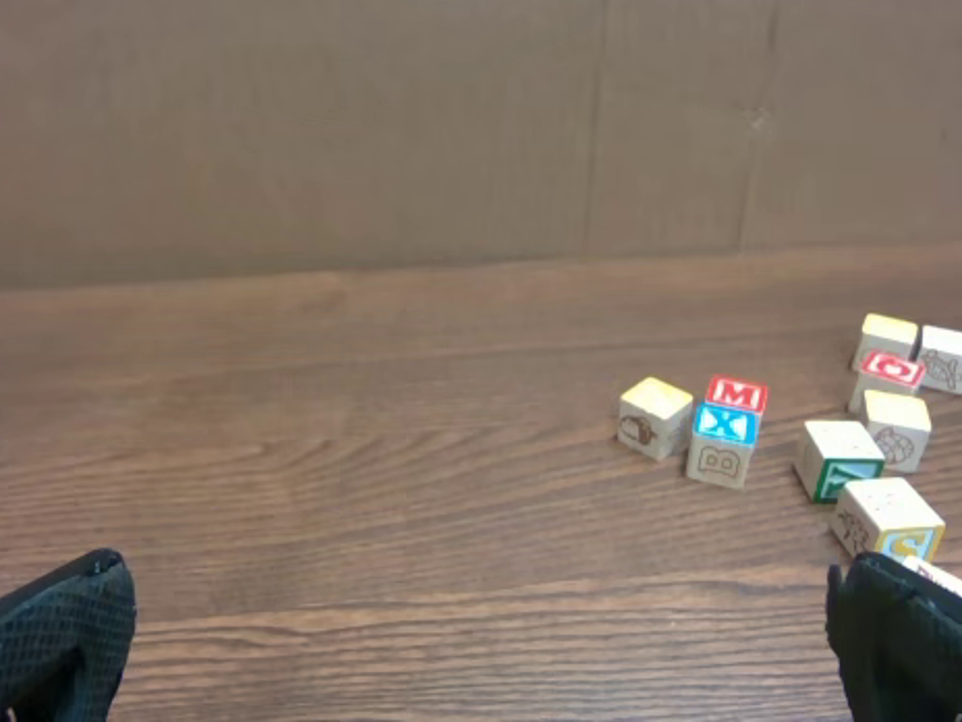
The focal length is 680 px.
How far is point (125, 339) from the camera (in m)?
0.504
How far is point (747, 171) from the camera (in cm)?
60.8
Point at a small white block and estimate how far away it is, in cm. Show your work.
Position in the image: (950, 347)
Edges: (942, 388), (953, 331)
Size in the image = sqrt((953 - 942)^2 + (388 - 331)^2) = 58 px
Physical size ≈ 3.7 cm
Distance from the camera = focal length * physical size / size in the image = 680 * 3.7 / 58 = 43.4 cm
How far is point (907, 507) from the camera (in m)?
0.297
